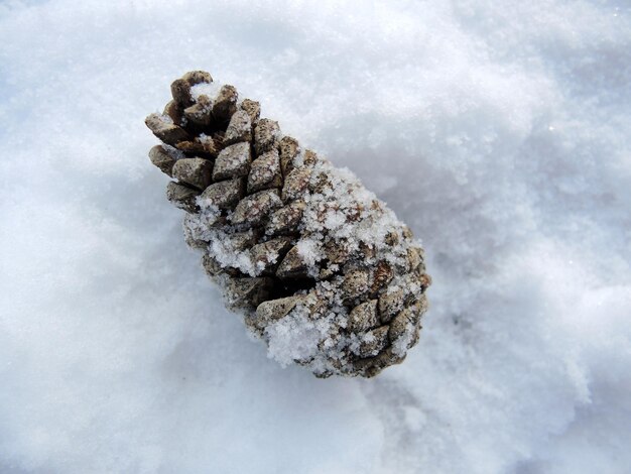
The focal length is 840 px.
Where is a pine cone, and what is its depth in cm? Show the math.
Position in the image: (288, 234)
Endpoints: (170, 101), (400, 361)
Size in pixels = √((400 - 170)² + (361 - 101)²) = 347 px
True size ≈ 7.6 cm
Distance = focal length · true size / size in pixels = 840 · 7.6 / 347 = 18.4 cm
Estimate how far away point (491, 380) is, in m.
0.219
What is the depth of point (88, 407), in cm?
20.8
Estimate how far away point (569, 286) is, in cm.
21.8
